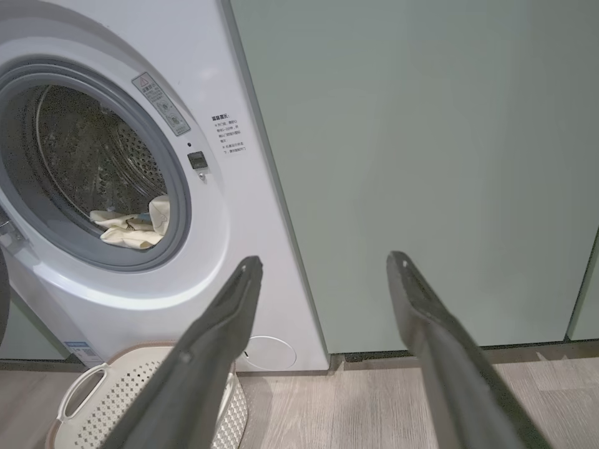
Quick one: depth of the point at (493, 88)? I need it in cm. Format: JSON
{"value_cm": 30.8}
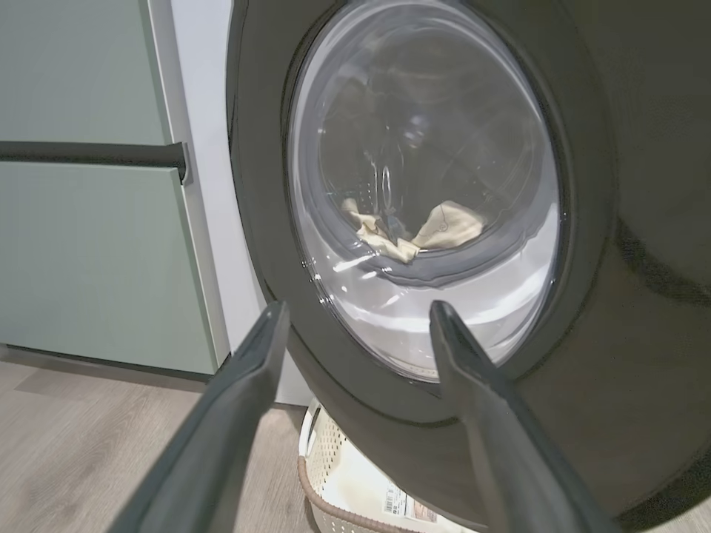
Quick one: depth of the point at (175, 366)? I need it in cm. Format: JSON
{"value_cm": 67.4}
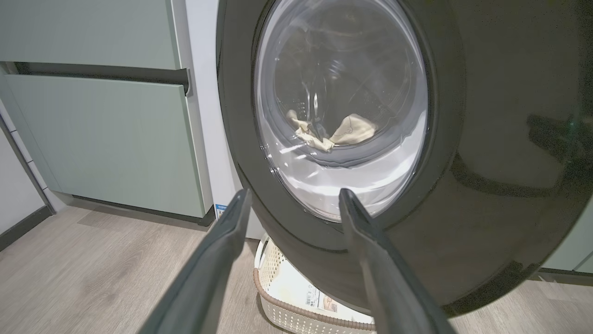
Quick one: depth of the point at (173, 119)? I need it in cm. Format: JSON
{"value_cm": 50.5}
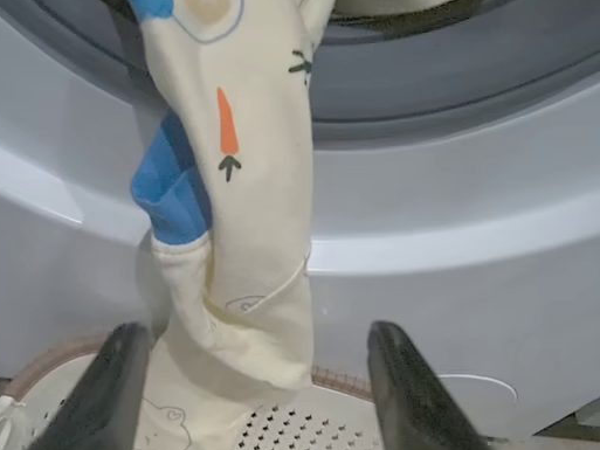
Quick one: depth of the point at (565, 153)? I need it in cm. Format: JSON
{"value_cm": 26.7}
